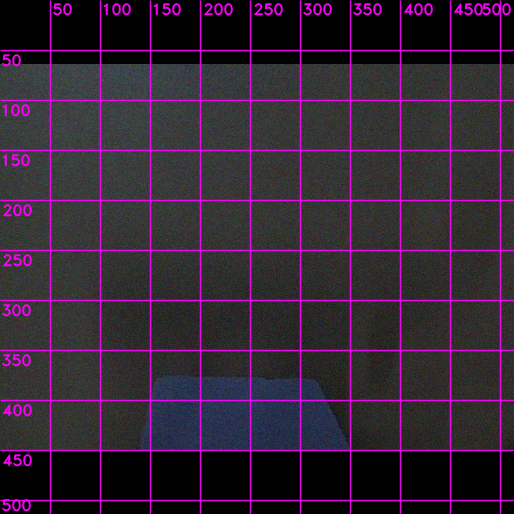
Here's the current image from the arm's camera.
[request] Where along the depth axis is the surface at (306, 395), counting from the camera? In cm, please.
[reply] 16.4
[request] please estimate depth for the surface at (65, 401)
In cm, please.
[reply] 17.6
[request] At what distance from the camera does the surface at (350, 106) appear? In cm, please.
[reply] 17.5
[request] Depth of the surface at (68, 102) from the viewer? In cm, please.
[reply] 16.6
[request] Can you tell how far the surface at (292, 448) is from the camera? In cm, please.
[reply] 12.9
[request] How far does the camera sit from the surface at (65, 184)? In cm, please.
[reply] 16.9
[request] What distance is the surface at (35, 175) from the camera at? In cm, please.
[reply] 16.7
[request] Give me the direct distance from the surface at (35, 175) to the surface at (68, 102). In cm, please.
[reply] 2.5
